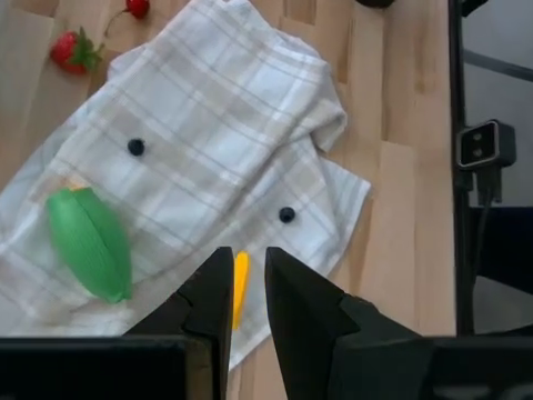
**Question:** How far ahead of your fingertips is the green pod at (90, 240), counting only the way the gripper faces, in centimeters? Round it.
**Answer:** 13 cm

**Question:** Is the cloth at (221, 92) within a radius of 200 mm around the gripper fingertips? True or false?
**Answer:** false

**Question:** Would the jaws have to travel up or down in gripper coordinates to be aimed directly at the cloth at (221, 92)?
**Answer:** up

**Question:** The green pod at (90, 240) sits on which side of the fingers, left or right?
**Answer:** left

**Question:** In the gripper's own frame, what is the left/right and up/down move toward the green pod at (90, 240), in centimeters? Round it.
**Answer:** 10 cm left, then 5 cm down

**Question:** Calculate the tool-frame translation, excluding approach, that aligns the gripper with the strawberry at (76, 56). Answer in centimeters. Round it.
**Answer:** 14 cm left, then 7 cm up

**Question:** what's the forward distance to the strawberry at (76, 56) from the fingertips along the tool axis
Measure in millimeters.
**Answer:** 242 mm

